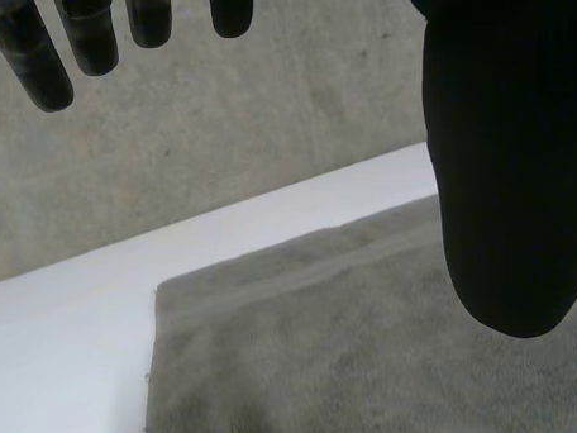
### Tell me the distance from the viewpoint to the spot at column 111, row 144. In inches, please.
25.9

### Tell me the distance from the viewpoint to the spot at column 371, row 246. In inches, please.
19.1

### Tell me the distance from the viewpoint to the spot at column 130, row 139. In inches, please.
26.1

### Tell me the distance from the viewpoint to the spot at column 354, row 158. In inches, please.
30.1

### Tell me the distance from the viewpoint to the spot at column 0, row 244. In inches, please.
25.8

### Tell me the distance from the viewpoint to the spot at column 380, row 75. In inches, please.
29.0

